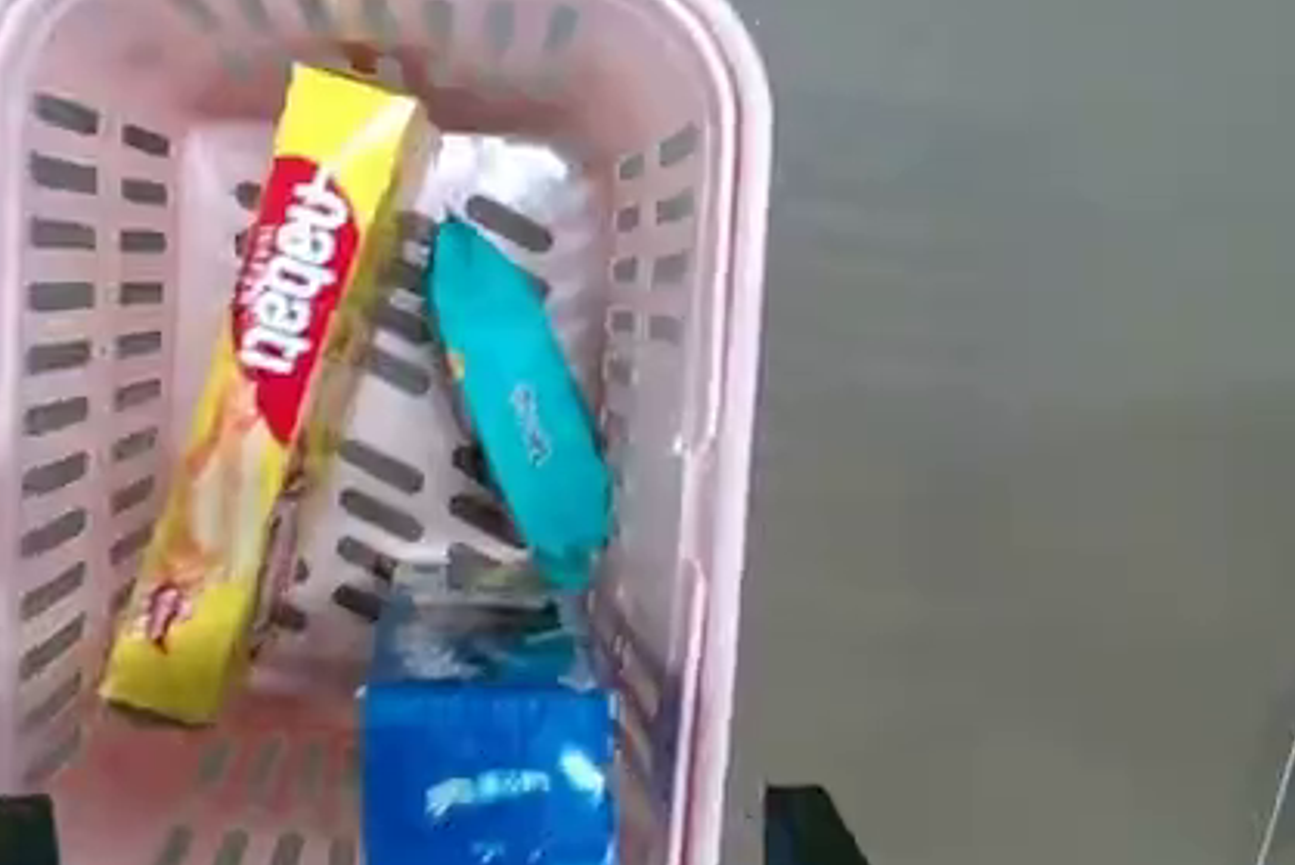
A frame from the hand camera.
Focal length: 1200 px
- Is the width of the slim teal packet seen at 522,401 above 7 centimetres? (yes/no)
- no
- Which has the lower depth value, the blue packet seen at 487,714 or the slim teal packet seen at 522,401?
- the blue packet
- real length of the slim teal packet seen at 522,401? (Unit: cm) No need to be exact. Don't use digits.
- thirteen centimetres
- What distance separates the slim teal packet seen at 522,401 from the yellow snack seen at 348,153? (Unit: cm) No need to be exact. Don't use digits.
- ten centimetres
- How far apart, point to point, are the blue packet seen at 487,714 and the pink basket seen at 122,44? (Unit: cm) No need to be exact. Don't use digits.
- twenty-one centimetres
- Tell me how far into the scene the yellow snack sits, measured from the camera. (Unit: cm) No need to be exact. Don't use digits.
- thirty-four centimetres
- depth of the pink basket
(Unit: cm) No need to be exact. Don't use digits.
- thirty-four centimetres
